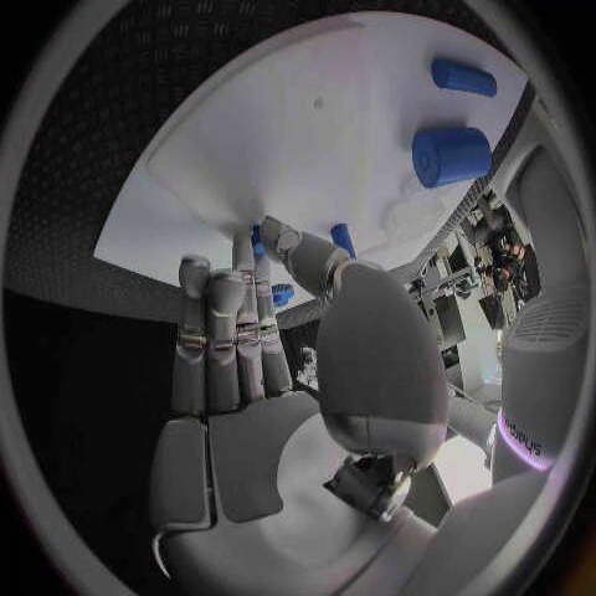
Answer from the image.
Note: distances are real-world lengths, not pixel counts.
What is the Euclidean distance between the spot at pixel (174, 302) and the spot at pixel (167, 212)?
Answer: roughly 0.165 metres
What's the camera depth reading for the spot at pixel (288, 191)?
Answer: I'd say 0.105 metres.
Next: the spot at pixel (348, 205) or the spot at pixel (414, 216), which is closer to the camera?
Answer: That would be the spot at pixel (348, 205).
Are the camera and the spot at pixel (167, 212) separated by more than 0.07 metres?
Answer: Yes
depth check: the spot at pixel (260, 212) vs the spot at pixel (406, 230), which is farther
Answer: The spot at pixel (406, 230) is deeper.
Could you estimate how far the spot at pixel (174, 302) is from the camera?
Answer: I'd estimate 0.216 metres.
